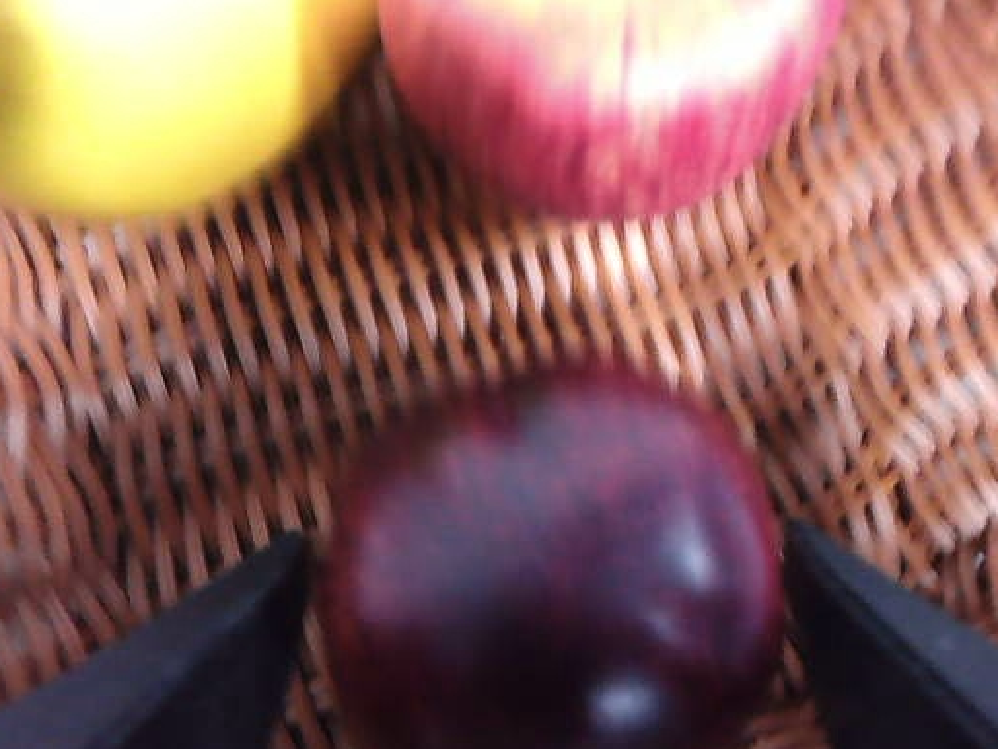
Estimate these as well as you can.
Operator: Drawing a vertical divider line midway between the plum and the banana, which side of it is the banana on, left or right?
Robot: left
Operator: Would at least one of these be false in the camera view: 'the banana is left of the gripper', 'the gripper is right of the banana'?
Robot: no
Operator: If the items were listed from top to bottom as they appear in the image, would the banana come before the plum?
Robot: yes
